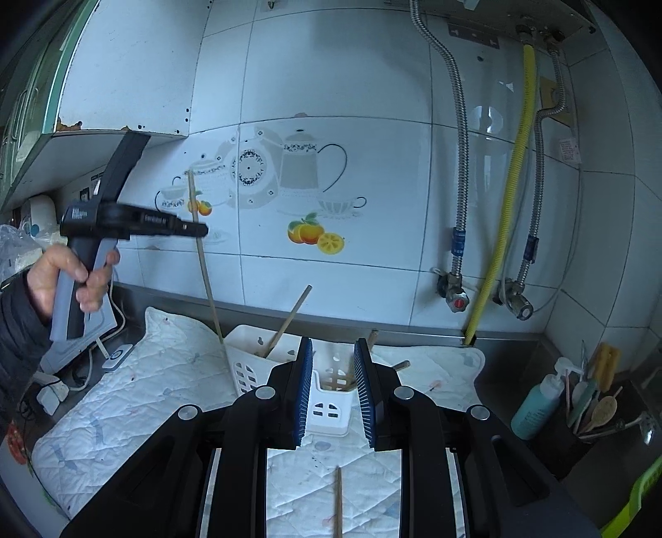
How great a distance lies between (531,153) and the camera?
29.7cm

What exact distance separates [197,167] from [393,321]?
18.90 inches

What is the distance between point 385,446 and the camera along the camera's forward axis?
6.5 cm

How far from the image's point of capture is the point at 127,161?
0.522ft

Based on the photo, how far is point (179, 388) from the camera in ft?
1.301

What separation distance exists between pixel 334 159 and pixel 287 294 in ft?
0.845

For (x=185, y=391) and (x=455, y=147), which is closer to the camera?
(x=455, y=147)

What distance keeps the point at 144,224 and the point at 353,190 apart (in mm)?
306

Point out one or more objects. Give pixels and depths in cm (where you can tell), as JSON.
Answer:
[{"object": "chopstick", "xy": [203, 257]}, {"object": "white utensil caddy", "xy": [248, 368], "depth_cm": 33.1}, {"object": "quilted mat", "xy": [137, 385], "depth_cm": 37.5}]

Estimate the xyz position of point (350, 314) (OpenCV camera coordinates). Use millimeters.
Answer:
(37, 61, 470)

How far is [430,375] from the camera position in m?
0.441

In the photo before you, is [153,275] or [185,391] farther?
[153,275]

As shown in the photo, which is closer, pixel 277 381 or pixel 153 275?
pixel 277 381

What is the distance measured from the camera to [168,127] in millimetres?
332

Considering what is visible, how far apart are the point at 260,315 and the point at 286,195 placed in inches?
9.13

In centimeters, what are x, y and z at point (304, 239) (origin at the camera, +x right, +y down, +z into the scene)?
(-4.5, -7.1, 43.3)

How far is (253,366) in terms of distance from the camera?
1.067 feet

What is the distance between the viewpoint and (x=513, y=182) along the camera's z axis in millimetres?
273
